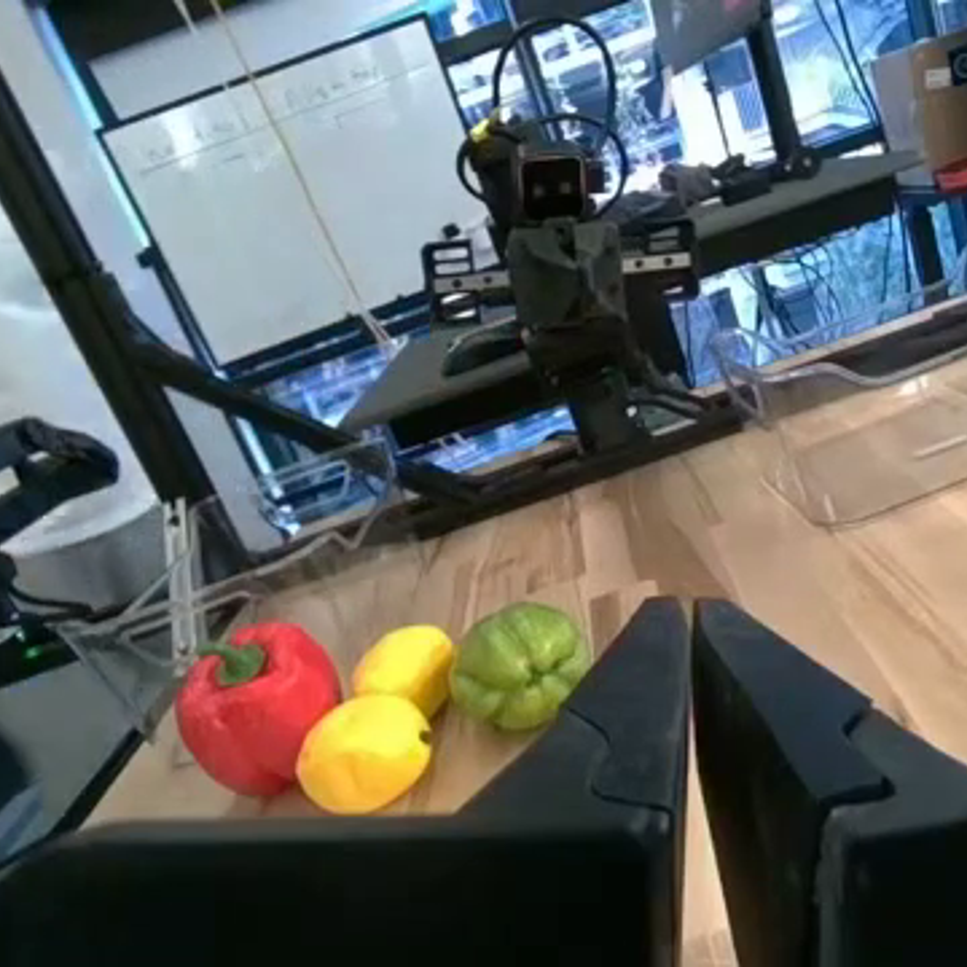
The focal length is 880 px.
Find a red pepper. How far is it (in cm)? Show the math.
Pixel: (259, 697)
Edge pixels: (215, 777), (297, 626)
Size in the image = √((297 - 215)² + (777 - 626)²) = 172 px
Real size ≈ 8.4 cm
Distance from the camera = focal length × real size / size in the image = 880 × 8.4 / 172 = 43.0 cm
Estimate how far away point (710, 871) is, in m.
0.320
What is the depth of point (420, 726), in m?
0.426
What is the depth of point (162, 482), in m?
0.739
